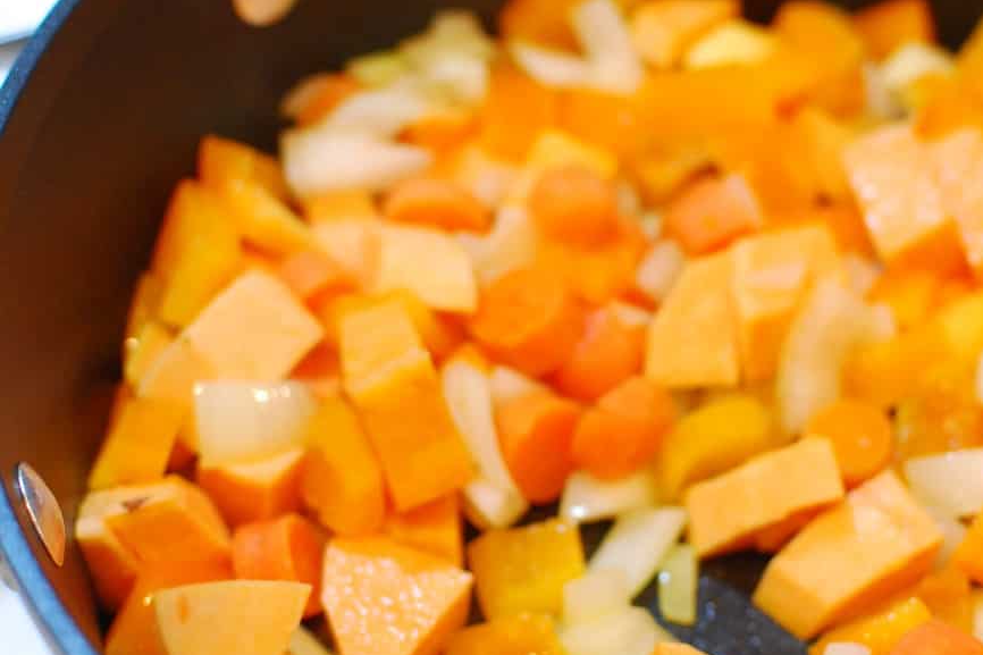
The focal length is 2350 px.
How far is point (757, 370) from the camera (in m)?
0.404
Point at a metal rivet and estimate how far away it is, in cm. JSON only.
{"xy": [42, 511], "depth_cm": 34.2}
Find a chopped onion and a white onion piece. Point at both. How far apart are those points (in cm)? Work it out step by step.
Chopped onion: pixel (251, 419), depth ≈ 38.2 cm
White onion piece: pixel (346, 161), depth ≈ 41.8 cm
Difference in the image plane ≈ 4.7 cm
Depth difference = 41.8 − 38.2 = 3.6 cm
Straight-line distance = √(difference in the image plane² + depth difference²) = √(4.7² + 3.6²) = 5.9 cm
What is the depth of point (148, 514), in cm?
36.2
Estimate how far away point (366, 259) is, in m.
0.410
